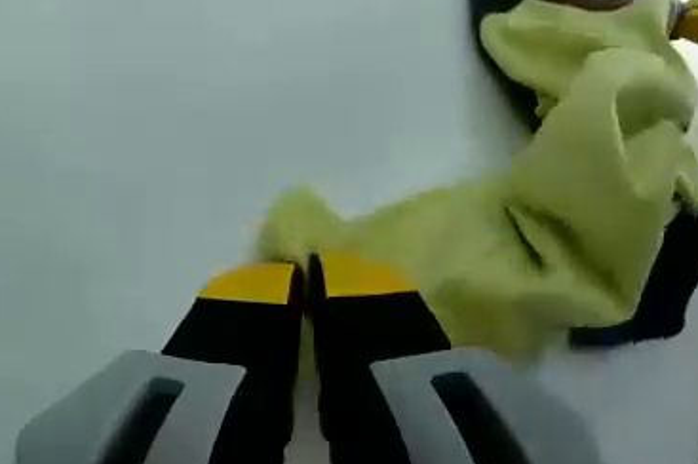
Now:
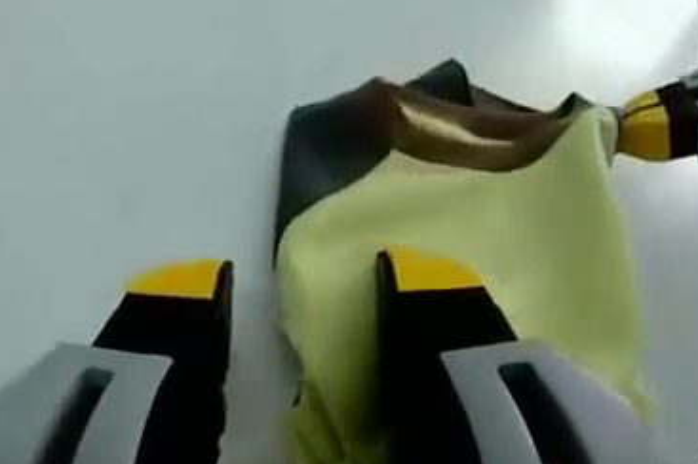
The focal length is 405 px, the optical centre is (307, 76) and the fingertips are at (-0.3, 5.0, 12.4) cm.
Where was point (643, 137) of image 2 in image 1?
[695, 26]
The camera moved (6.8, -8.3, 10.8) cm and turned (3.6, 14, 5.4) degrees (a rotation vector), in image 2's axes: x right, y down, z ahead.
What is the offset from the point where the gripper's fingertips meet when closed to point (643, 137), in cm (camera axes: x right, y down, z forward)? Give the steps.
In image 1: (695, 26)
Lens distortion: too large to triangulate
Depth by eye ≈ 16.2 cm
Right of the camera ≈ 18.4 cm
Down from the camera ≈ 3.4 cm
Offset = (right, down, depth) - fingertips = (18.4, 3.4, 16.2) - (-0.3, 5.0, 12.4) = (18.7, -1.6, 3.8) cm
Between the fingers? no
